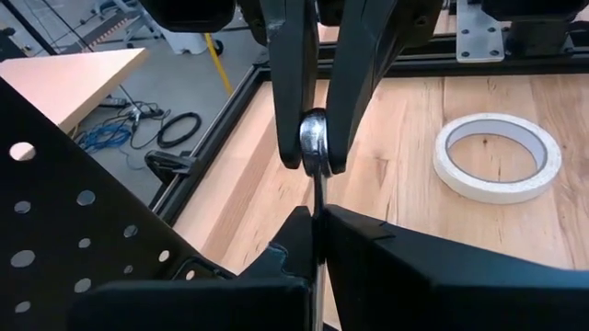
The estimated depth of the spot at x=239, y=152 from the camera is 15.7 in.
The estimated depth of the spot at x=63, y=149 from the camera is 3.8 in.
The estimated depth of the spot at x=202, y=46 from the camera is 100.2 in.
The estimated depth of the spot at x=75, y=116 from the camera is 29.6 in.
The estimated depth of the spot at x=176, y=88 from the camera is 87.9 in.
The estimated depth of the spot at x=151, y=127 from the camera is 77.6 in.
